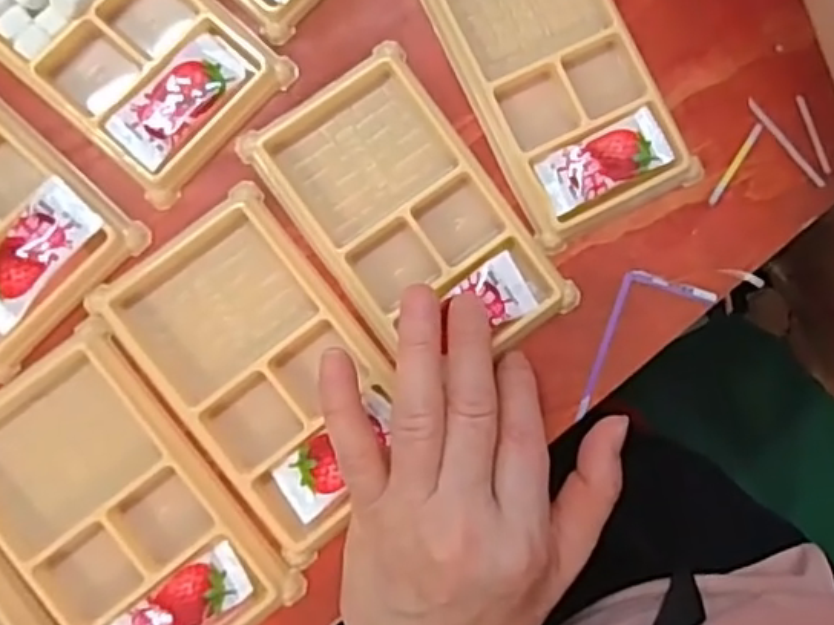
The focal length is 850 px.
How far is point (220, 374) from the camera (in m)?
0.34
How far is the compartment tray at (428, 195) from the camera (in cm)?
36.1
